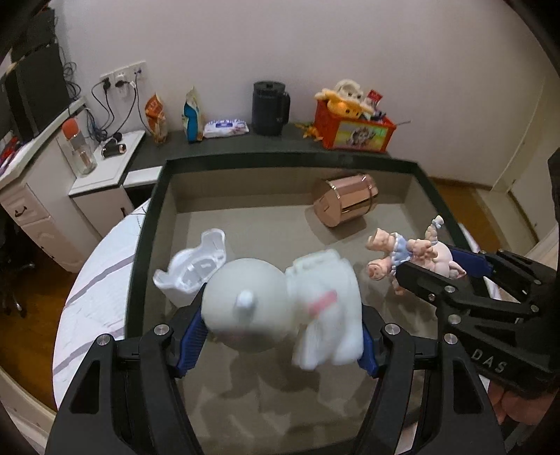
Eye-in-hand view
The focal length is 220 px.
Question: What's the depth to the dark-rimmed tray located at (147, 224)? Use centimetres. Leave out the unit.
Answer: 13.4

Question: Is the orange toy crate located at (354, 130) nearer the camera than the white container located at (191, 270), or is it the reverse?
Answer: white container

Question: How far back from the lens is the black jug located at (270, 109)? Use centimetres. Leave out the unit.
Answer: 74.9

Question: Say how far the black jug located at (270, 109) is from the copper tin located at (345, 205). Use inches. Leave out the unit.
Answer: 28.8

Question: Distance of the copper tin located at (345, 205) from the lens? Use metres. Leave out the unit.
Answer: 0.180

